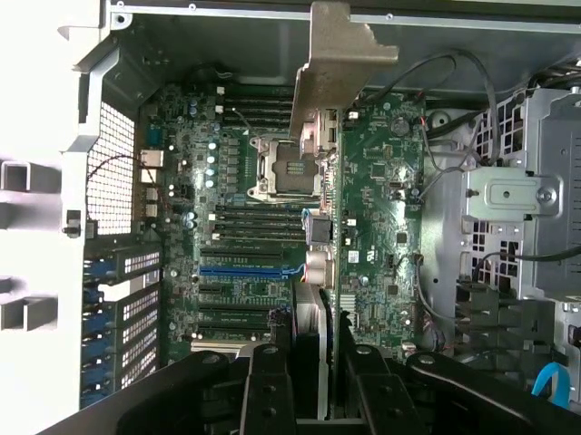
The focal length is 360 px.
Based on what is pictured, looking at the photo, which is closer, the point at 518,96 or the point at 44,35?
the point at 518,96

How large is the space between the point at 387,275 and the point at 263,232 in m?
0.145

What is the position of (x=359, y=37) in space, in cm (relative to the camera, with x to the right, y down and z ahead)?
(1.8, -4.8, 9.3)

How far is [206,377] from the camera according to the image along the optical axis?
93 mm

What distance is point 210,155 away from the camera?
394 mm

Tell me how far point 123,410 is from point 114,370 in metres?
0.248

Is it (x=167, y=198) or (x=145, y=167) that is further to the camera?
(x=167, y=198)

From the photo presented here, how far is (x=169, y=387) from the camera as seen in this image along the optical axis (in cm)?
8.6

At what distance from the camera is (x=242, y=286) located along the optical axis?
39.5 cm

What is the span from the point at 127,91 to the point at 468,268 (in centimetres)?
39.9

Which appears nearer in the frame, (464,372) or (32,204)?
(464,372)

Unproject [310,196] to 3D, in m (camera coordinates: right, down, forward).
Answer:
(0.023, -0.028, 0.393)

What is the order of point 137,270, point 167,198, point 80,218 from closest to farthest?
point 80,218 → point 137,270 → point 167,198

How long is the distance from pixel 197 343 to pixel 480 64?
38.3 cm

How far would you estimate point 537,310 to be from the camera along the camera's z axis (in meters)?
0.320

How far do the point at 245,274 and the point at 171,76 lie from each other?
22.6cm

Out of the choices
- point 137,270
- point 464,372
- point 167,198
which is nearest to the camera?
point 464,372

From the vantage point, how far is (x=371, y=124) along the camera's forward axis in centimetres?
39.6

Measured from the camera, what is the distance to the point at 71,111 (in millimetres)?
261

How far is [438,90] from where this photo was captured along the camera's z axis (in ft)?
1.277

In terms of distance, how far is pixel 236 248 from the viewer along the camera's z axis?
1.285ft

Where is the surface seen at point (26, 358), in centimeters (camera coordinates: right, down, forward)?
(-30.5, 15.9, 41.0)

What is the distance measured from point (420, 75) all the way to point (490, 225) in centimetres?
17.0
